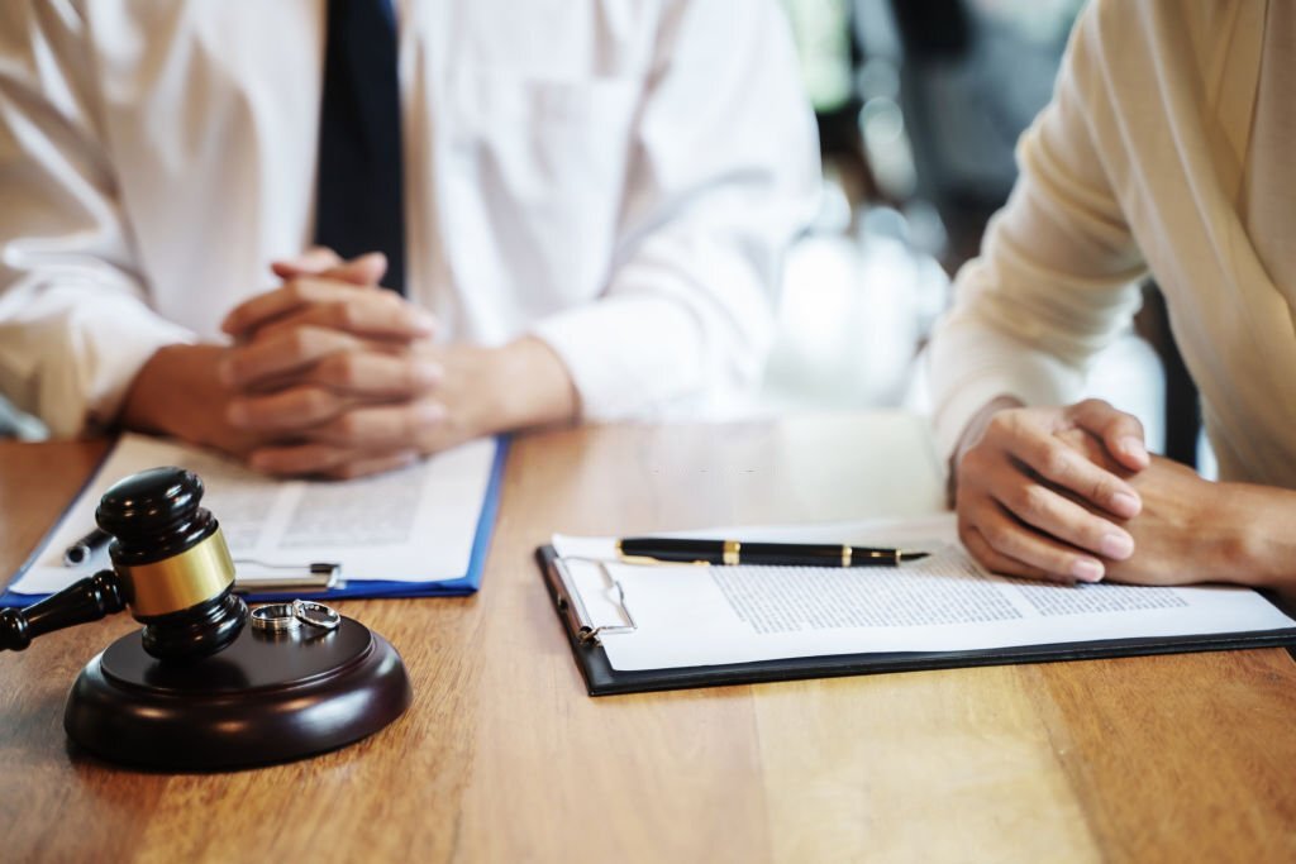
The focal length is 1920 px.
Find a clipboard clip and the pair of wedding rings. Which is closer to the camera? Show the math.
Clipboard clip: pixel (290, 577), depth ≈ 86.4 cm
Pair of wedding rings: pixel (295, 616), depth ≈ 76.2 cm
Compare the depths: 76.2 < 86.4
Answer: pair of wedding rings
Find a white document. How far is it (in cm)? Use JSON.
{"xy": [303, 516], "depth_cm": 96.0}
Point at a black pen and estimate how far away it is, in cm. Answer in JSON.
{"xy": [757, 553], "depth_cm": 87.7}
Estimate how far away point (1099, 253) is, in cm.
106.7
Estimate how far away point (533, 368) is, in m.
1.132
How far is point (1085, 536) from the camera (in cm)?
85.4
